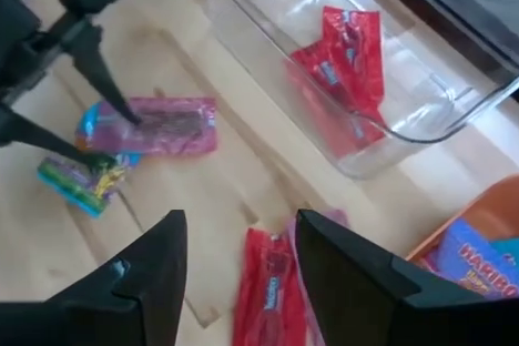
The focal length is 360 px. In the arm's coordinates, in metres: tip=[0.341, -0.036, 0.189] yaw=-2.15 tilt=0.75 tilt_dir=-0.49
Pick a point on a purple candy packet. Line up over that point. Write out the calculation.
Purple candy packet: at (470, 264)
Going straight down, the gripper lands at: (249, 282)
Error right in the image ≈ 0.160 m
Error up in the image ≈ 0.011 m
Image right, in the arm's axes = (cos(yaw), sin(yaw)) = (cos(-2.15), sin(-2.15)) = (-0.547, -0.837)
Image up, in the arm's axes = (-sin(yaw), cos(yaw)) = (0.837, -0.547)
Move = error right * image right + error up * image up = 0.160 * (-0.547, -0.837) + 0.011 * (0.837, -0.547) = (-0.078, -0.140) m
Target = tip + move = (0.341, -0.036) + (-0.078, -0.140) = (0.263, -0.176) m
Distance to move = sqrt((-0.078)^2 + (-0.140)^2) = 0.160 m
Lined up before moving (within 0.02 m)? 0.160 >= 0.02, so no
